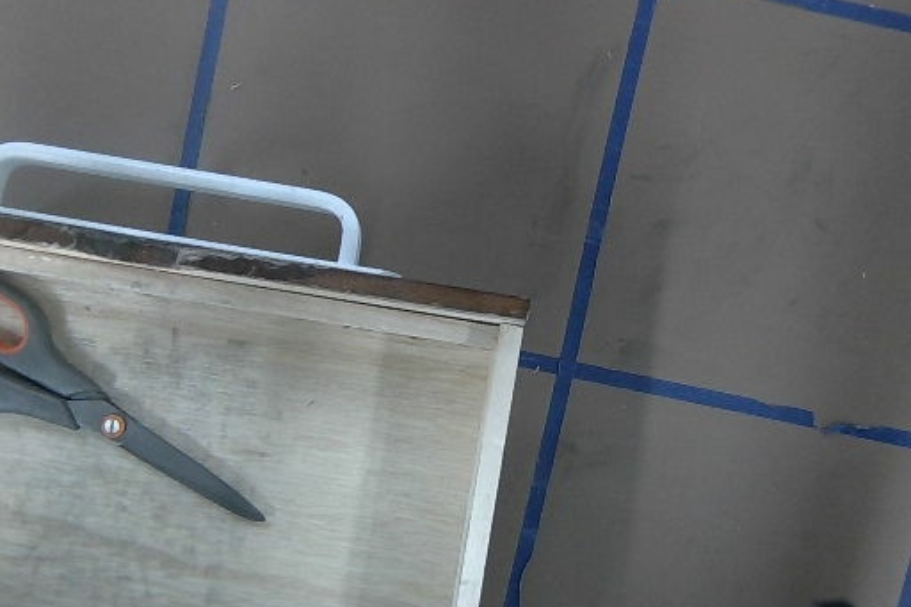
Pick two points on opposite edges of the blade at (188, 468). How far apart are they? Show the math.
Actual size ≈ 9.5 cm
Edges: (73, 401), (256, 508)
Size in the image = √((256 - 73)² + (508 - 401)²) = 212 px
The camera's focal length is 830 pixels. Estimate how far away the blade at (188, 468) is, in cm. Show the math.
Distance = focal length × actual size / size in the image = 830 × 9.5 / 212 = 37.2 cm
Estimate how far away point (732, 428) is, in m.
0.497
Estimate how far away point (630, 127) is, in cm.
48.2
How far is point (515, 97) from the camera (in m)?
0.481
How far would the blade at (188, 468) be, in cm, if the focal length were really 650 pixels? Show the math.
Distance = focal length × actual size / size in the image = 650 × 9.5 / 212 = 29.1 cm
